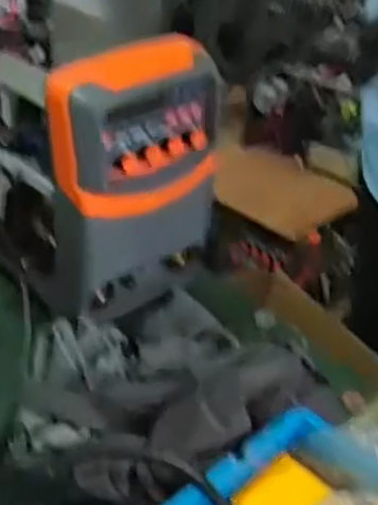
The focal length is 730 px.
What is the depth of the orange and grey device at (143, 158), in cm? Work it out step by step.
Edge pixels: (76, 59), (81, 311)
Physical size: about 28.4 cm
Size in the image = sqrt((81 - 76)^2 + (311 - 59)^2) = 252 px
Depth = focal length * physical size / size in the image = 730 * 28.4 / 252 = 82.3 cm
